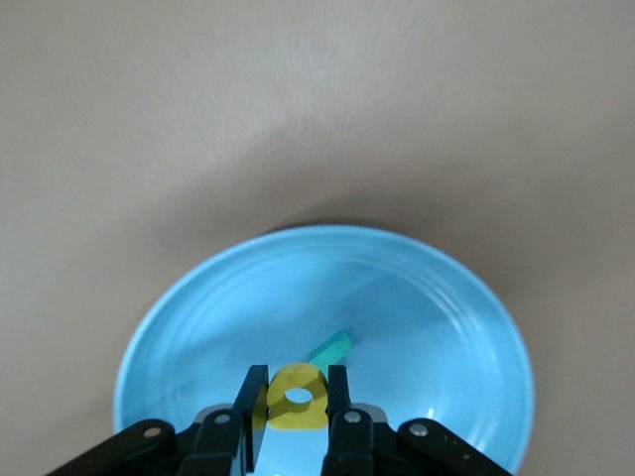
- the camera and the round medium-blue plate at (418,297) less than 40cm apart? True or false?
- True.
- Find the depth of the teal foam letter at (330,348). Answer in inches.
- Approx. 7.4in.
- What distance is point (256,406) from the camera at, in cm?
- Approx. 13.5cm.
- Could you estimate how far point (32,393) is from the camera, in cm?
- Approx. 19.6cm.
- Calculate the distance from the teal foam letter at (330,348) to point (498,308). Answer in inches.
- Approx. 3.1in.
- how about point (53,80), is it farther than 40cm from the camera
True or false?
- False.
